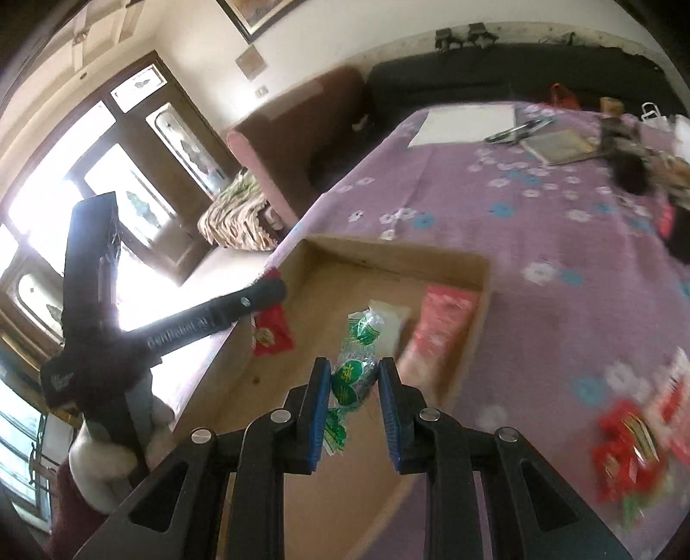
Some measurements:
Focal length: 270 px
The estimated depth of the spot at pixel (x=150, y=178) from the camera is 2.0 metres.
Looking through the camera, the spot at pixel (x=217, y=114) is about 2.1 metres away.
The distance from the spot at pixel (x=576, y=285) to the spot at pixel (x=217, y=114) is 3.3 metres.
